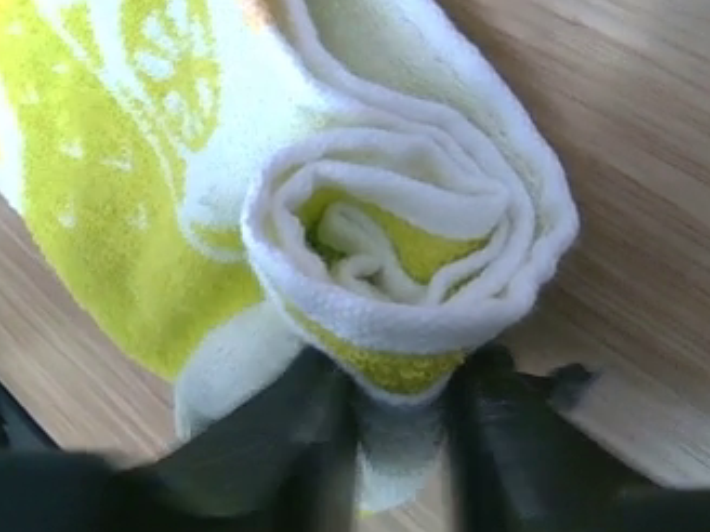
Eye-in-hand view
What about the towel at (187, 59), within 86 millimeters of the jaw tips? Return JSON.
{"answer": true}
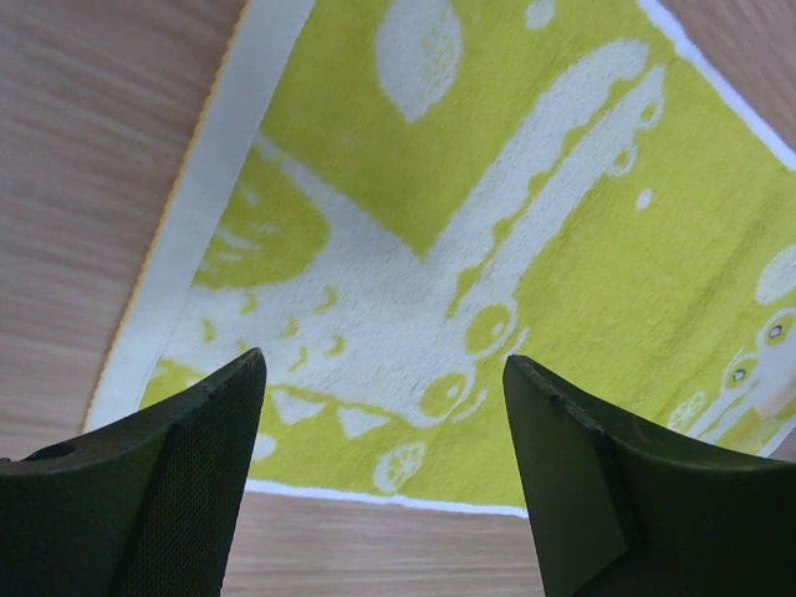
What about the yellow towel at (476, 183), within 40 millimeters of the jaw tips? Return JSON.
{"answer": false}
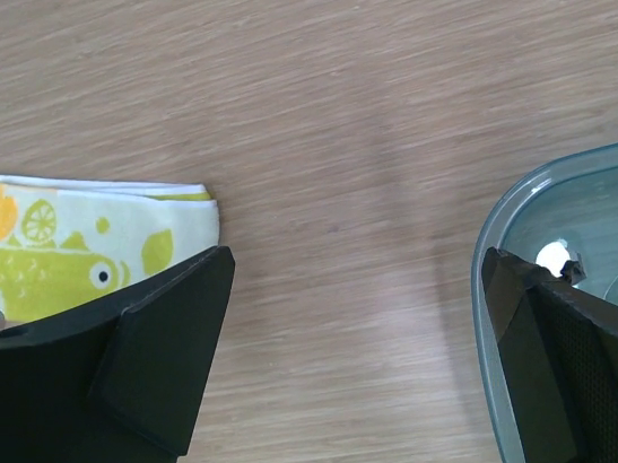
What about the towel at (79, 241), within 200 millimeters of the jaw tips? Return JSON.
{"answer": false}
